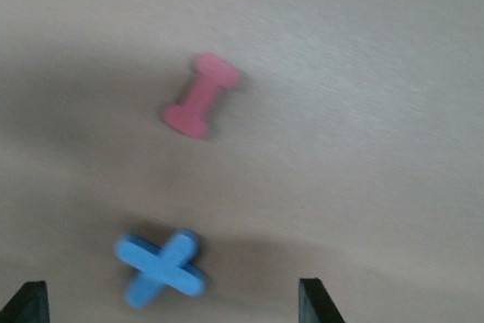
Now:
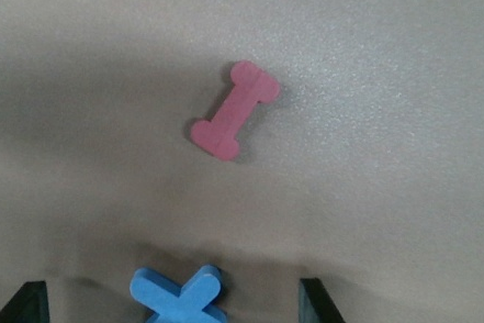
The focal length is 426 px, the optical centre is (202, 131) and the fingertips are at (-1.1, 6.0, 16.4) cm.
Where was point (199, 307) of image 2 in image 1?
[177, 265]
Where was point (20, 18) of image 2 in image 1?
[14, 21]
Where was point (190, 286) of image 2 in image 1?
[169, 247]
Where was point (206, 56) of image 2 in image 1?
[175, 49]
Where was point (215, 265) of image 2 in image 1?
[190, 228]
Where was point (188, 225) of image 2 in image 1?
[163, 194]
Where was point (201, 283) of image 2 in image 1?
[178, 245]
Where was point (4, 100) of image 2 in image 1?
[1, 93]
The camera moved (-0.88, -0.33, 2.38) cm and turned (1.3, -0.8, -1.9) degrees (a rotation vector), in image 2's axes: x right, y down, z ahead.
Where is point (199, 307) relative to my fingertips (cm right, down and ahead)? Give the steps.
In image 1: (177, 265)
Lens distortion: small
Without the rotation = (177, 265) rotated by (-1.3, 0.8, 1.9) degrees = (178, 275)
Shift in y = 275 − 307 = -32 px
Pixels from centre = 275 − 131 = 144 px
Depth = (focal length × move down − pixels from centre × move ahead) / shift = (426 × (-0.33) − 144 × 2.38) / (-32) = (-140.58 − 342.72) / (-32) = -483.3 / (-32) = 15.1 cm
Right of the camera = (x − centre x) × depth / focal length = (199 − 202) × 15.1 / 426 = -0.1 cm
Down from the camera = (y − centre y) × depth / focal length = (307 − 131) × 15.1 / 426 = 6.2 cm
Offset = (right, down, depth) − fingertips = (-0.1, 6.2, 15.1) − (-1.1, 6.0, 16.4) = (1.0, 0.2, -1.3) cm
Would closing now pinch that exact spot? yes
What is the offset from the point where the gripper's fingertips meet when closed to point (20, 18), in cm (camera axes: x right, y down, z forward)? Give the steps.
In image 1: (14, 21)
Lens distortion: small
Without the rotation = (14, 21) rotated by (-1.3, 0.8, 1.9) degrees = (26, 26)
Shift in y = 26 − 18 = 8 px, too small to triangulate
Depth ≈ 14.4 cm
Right of the camera = (x − centre x) × depth / focal length = (20 − 202) × 14.4 / 426 = -6.2 cm
Down from the camera = (y − centre y) × depth / focal length = (18 − 131) × 14.4 / 426 = -3.8 cm
Offset = (right, down, depth) − fingertips = (-6.2, -3.8, 14.4) − (-1.1, 6.0, 16.4) = (-5.1, -9.8, -2.0) cm
Would closing now pinch that exact spot? no
